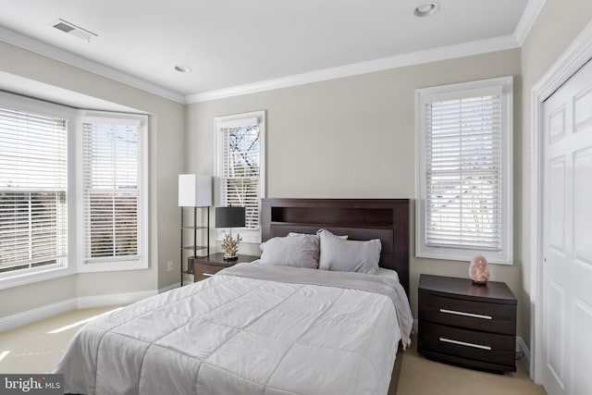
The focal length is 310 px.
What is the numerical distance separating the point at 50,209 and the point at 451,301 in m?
4.48

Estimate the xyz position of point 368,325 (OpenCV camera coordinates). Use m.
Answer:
(0.42, 0.73, 1.77)

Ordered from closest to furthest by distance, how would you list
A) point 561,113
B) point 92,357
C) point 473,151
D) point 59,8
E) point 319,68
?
point 92,357, point 561,113, point 59,8, point 473,151, point 319,68

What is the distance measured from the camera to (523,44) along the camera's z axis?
2773 mm

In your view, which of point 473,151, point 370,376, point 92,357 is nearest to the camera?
point 370,376

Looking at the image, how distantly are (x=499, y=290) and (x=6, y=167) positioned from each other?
16.5 feet

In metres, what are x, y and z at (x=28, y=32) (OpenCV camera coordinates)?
(-2.41, -1.48, 2.79)

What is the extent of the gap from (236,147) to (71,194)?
7.02ft

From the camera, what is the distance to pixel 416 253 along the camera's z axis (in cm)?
319

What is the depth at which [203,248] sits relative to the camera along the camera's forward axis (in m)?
4.38

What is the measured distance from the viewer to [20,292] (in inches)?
134

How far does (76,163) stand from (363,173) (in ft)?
11.8

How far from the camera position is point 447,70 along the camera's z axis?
310 centimetres

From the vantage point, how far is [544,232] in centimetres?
233

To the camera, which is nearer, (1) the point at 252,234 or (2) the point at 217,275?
(2) the point at 217,275

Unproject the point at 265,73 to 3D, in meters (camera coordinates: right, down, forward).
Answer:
(-0.36, -1.50, 3.73)

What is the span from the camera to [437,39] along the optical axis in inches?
114

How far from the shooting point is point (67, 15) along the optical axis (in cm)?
253

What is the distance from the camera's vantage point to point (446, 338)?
2.60 meters

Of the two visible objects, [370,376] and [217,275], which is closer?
[370,376]

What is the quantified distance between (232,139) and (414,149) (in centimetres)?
241

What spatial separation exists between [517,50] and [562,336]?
243cm

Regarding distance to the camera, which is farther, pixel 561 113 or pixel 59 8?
pixel 59 8
